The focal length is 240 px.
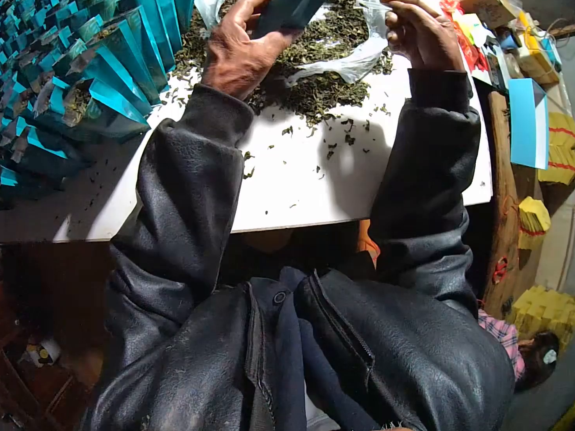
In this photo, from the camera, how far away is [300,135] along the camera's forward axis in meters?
0.295

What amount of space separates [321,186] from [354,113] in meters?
0.115

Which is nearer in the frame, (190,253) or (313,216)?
(190,253)

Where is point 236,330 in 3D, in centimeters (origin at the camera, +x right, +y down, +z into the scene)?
(-4.6, 10.7, 20.1)

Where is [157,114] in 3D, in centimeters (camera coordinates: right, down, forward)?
(-17.2, -13.4, 26.5)

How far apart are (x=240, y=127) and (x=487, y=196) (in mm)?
470

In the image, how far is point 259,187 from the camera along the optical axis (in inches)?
11.60

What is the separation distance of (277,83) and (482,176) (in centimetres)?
41.6

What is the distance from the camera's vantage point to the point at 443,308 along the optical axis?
0.643ft

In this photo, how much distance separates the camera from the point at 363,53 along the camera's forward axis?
0.883ft

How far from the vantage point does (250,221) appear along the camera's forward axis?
0.296 meters

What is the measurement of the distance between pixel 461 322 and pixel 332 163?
245 mm

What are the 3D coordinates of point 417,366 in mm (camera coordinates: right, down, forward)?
(101, 117, 138)

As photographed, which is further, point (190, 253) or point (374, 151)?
point (374, 151)

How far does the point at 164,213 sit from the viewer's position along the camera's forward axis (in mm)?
201

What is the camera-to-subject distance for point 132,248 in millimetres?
205

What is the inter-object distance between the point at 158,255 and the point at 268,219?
14.2 centimetres

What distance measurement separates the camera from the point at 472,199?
351mm

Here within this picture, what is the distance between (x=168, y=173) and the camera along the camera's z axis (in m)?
0.196

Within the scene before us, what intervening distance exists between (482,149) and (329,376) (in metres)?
0.483
